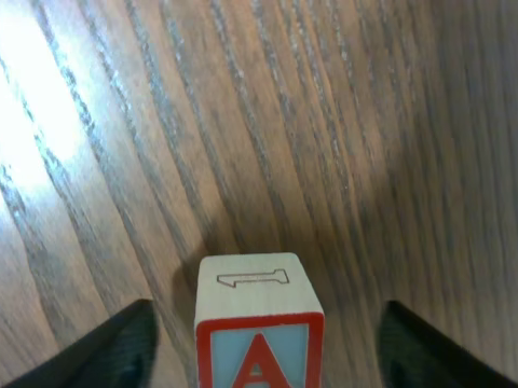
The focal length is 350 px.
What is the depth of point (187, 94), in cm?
9.1
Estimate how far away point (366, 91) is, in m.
0.098
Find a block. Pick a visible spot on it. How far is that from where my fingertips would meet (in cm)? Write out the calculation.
Where the fingertips would meet: pixel (261, 318), depth ≈ 9.5 cm
Block: pixel (258, 308), depth ≈ 8.1 cm
Ahead = object depth − fingertip depth = 8.1 − 9.5 = -1.4 cm
Right of the fingertips ≈ -0.1 cm
Down from the fingertips ≈ -0.7 cm
Straight-line distance = √(ahead² + right² + down²) = √((-1.4)² + (-0.1)² + (-0.7)²) = 1.6 cm
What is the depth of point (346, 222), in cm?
10.9
